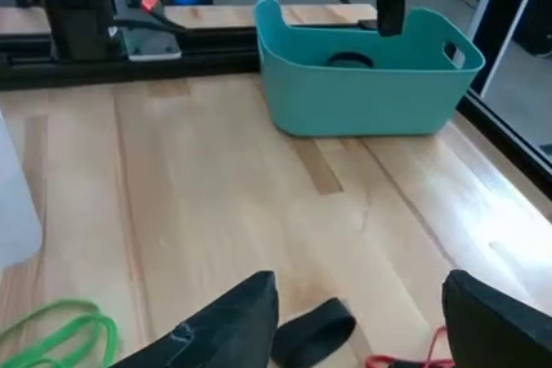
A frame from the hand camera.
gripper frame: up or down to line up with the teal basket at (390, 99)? up
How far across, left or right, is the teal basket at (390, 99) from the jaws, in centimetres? right 4.4 cm
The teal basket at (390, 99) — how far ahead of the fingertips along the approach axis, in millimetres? 286 mm
